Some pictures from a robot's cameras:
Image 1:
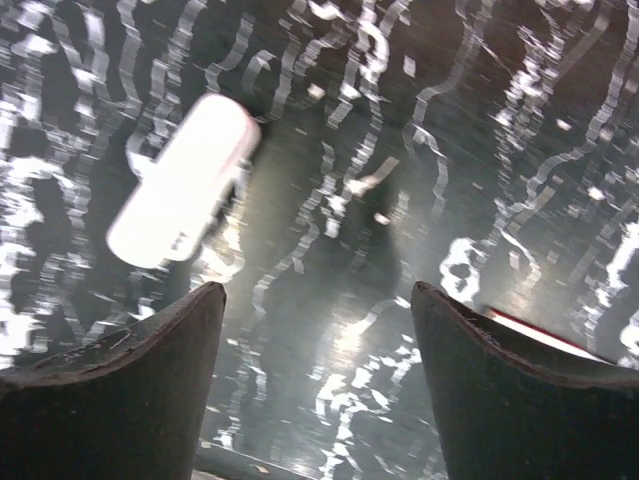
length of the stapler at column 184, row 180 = 10.4 cm.
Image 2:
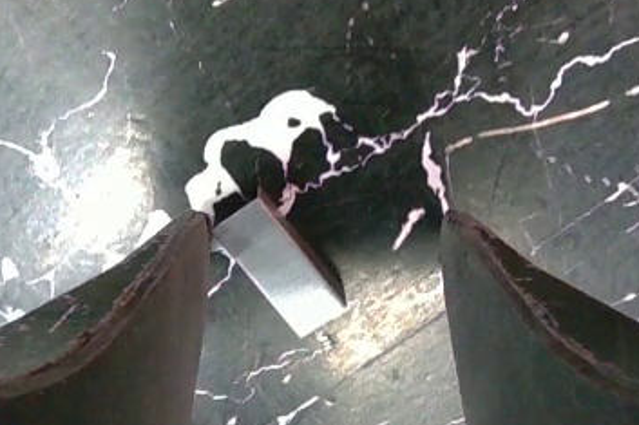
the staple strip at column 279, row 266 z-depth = 15.1 cm.
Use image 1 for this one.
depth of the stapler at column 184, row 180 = 20.9 cm.
